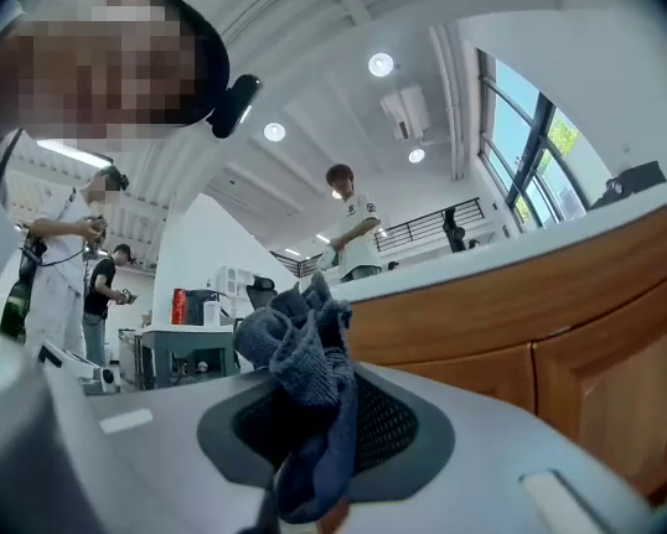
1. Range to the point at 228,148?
1.74 m
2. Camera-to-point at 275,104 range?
1.41 m
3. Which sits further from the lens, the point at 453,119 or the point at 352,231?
the point at 453,119
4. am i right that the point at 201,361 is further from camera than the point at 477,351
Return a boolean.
true
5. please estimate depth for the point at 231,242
4.28 m
